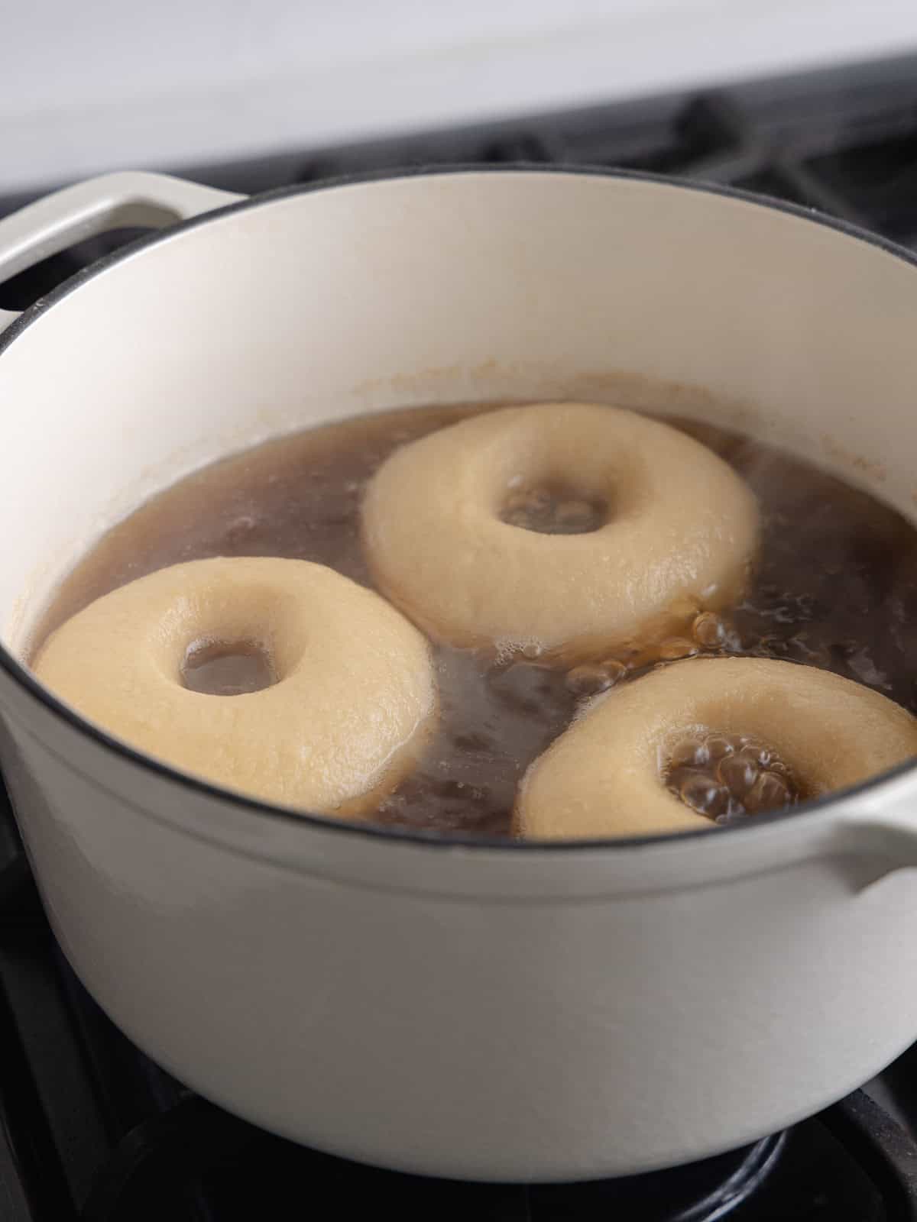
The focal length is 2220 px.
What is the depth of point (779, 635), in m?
0.599
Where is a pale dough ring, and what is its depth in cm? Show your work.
Position in the image: (272, 727)
Opposite edges: (48, 639), (433, 712)
Span in the image = sqrt((433 - 48)^2 + (712 - 639)^2) = 392 px
Physical span: about 9.8 cm
Depth = focal length * physical span / span in the image = 2220 * 9.8 / 392 = 55.5 cm
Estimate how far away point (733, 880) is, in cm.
41.8
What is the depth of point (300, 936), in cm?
43.6
